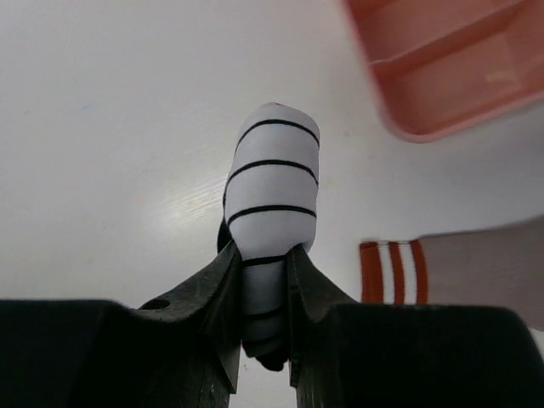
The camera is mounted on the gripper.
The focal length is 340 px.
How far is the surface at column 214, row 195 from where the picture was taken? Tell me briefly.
350 mm, roughly.

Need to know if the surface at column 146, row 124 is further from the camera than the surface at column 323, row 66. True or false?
True.

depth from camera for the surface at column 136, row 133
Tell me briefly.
362 mm or so.

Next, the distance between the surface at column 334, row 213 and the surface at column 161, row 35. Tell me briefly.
Roughly 252 mm.

